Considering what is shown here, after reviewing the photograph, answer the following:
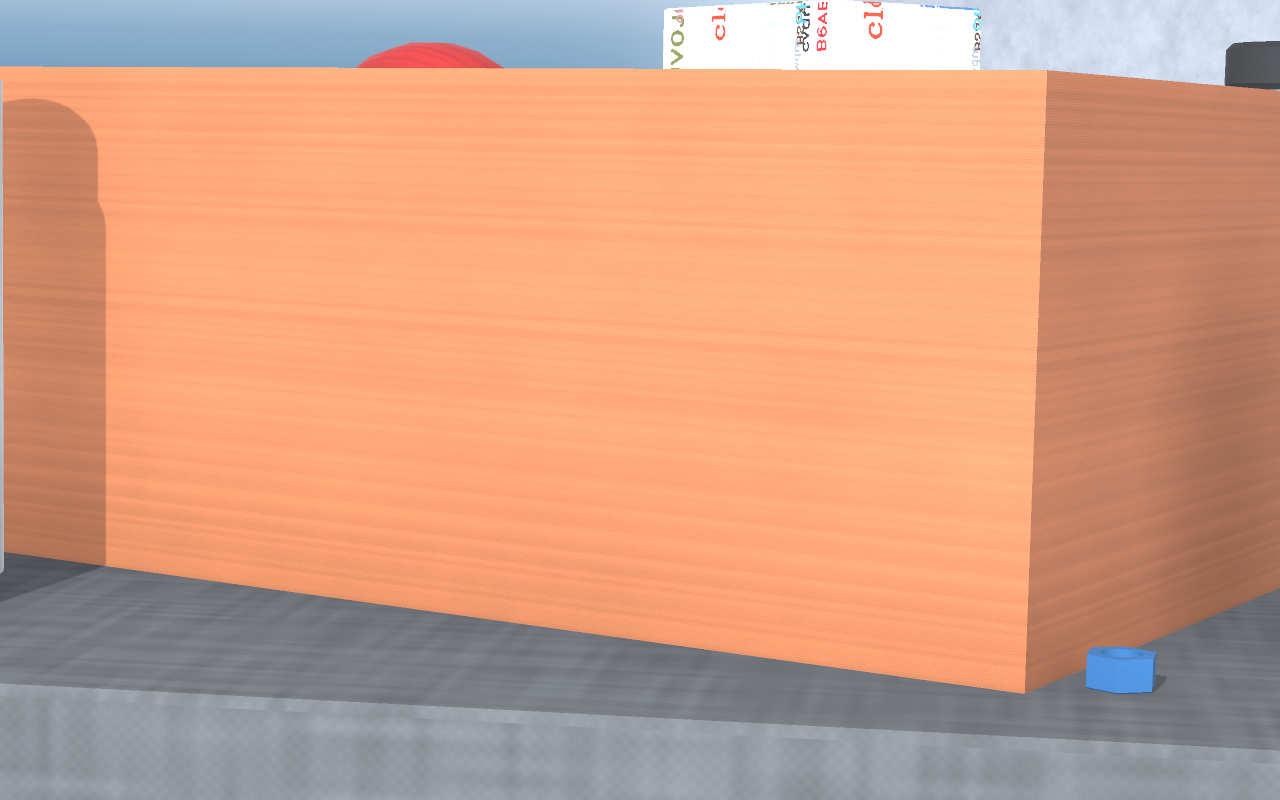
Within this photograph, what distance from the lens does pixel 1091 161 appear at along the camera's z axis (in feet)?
1.688

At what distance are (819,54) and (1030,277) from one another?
375 mm

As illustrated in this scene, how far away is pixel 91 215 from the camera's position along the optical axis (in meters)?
0.625

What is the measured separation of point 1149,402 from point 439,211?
0.159 m

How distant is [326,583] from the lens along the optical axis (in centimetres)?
59.5

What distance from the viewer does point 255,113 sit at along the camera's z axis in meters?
0.596

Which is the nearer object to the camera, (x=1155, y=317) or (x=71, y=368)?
(x=1155, y=317)

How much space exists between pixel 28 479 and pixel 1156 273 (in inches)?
11.02

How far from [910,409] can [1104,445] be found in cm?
4.6

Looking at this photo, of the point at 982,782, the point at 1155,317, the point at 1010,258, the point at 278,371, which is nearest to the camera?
the point at 982,782

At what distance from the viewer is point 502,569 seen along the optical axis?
1.865ft

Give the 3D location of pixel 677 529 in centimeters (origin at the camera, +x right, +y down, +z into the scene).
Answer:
(0.8, 2.7, 54.4)

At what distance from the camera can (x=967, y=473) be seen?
0.508 metres

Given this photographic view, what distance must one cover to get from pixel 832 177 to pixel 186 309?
173 millimetres

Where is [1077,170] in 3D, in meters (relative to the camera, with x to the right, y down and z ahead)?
(0.086, -0.045, 0.509)

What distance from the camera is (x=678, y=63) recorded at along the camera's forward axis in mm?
928

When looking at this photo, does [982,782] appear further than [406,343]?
No

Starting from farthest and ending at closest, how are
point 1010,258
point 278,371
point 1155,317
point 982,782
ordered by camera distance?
point 278,371 → point 1155,317 → point 1010,258 → point 982,782

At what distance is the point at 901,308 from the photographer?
1.682 feet

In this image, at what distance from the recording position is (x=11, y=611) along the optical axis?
1.866 feet

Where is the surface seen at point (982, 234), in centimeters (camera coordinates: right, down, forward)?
(6.6, -3.2, 50.2)

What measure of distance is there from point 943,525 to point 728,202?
80 millimetres
